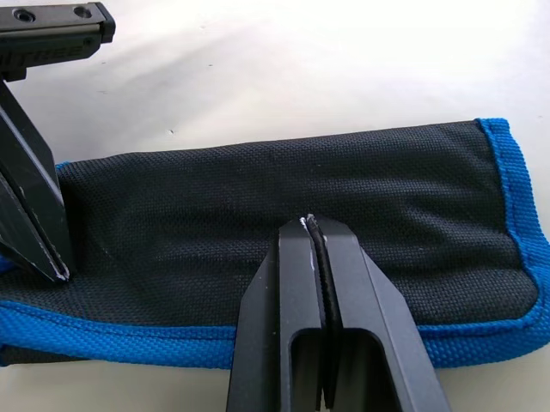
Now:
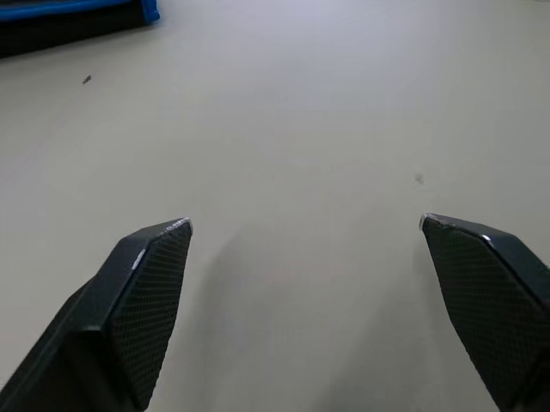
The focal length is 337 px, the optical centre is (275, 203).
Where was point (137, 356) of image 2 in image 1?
on the gripper
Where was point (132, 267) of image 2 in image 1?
on the gripper
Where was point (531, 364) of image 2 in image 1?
on the gripper
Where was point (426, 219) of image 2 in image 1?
on the gripper
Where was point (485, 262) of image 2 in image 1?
on the gripper
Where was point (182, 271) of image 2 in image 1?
on the gripper
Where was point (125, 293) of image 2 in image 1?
on the gripper
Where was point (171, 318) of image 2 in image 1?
on the gripper
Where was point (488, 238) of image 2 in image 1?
on the gripper
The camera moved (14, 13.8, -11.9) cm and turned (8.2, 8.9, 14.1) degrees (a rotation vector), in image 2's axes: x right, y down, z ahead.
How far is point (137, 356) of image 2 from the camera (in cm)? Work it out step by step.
Match in image 1: it moves with the camera, so can't triangulate
Depth by eye ≈ 6.3 cm
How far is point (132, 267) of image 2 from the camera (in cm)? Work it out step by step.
Match in image 1: it moves with the camera, so can't triangulate
Depth by eye ≈ 6.5 cm
